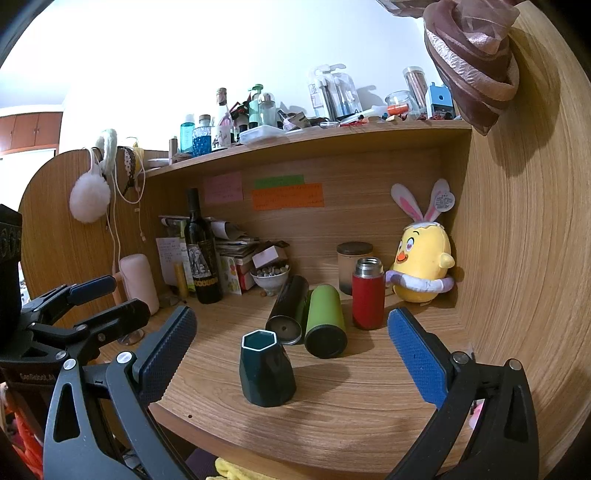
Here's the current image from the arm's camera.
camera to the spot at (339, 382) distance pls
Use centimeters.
It's 27.2 cm away.
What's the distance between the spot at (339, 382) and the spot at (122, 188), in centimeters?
Around 64.1 cm, point to point.
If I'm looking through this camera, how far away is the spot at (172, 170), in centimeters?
Somewhere near 47.5 cm.
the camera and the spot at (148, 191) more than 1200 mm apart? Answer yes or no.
No
